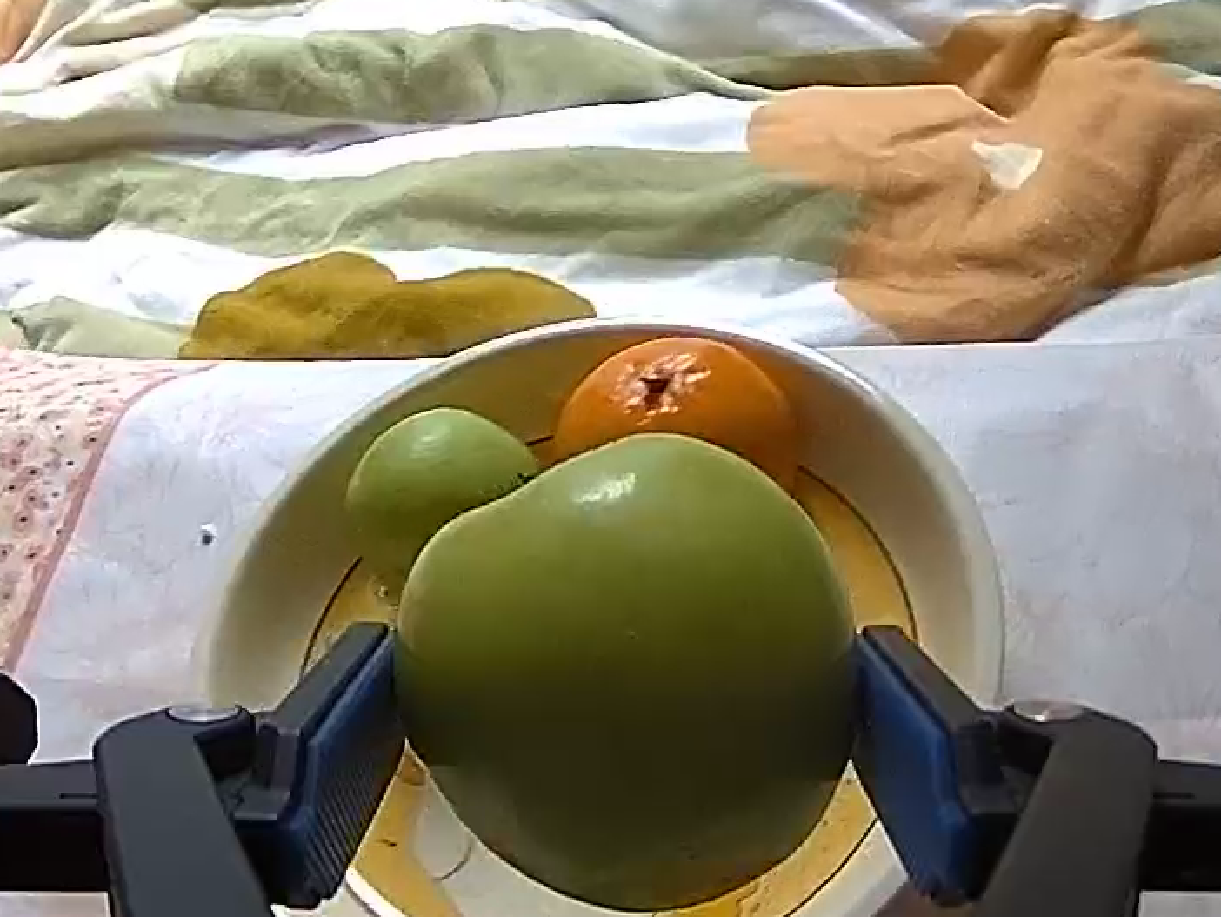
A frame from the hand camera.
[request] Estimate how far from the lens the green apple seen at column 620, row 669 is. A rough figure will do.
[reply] roughly 0.12 m
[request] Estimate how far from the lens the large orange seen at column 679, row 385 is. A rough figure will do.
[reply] roughly 0.32 m
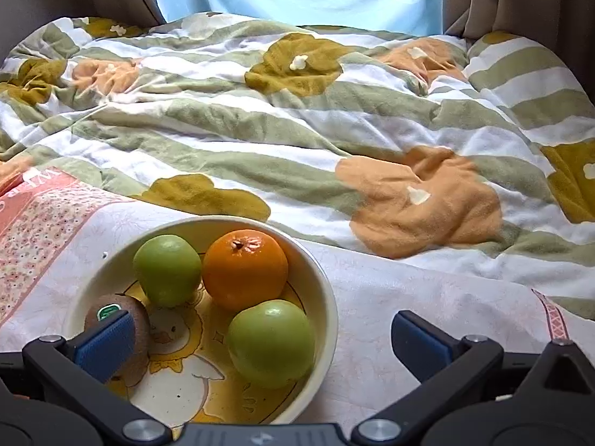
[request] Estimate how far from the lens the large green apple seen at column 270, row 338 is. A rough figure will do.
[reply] roughly 0.23 m
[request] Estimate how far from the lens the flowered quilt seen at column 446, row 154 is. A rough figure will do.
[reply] roughly 0.65 m
